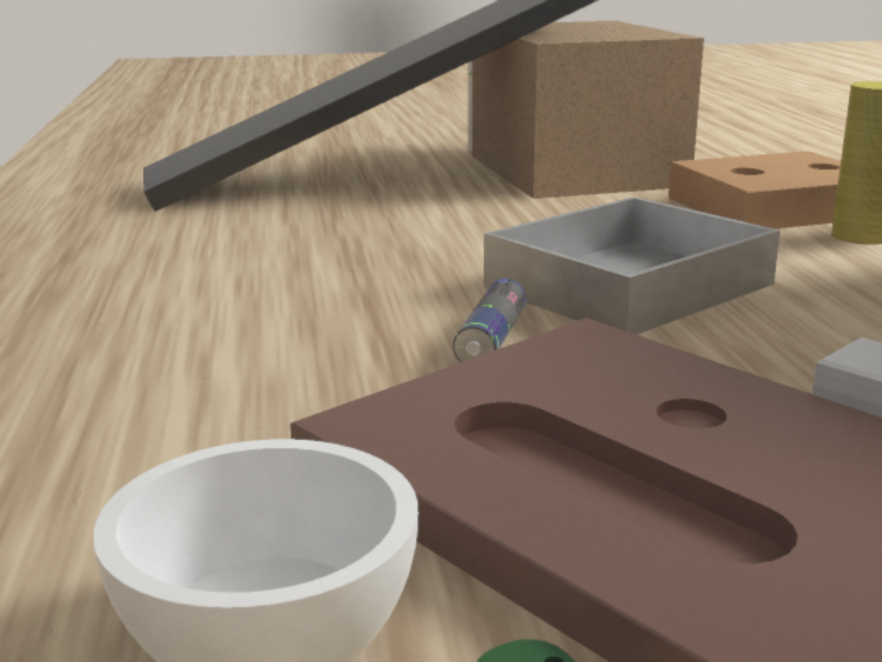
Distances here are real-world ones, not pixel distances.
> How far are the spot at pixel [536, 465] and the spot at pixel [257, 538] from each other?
7.4 cm.
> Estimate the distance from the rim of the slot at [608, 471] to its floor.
0.7 cm.
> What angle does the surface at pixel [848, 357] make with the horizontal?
0 deg.
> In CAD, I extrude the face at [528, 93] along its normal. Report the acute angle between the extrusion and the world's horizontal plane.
0 deg.
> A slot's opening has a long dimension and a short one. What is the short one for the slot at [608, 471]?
2.7 cm.
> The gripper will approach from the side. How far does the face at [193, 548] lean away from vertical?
26 deg.
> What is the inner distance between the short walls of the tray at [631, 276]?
8.3 cm.
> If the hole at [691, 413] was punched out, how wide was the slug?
1.8 cm.
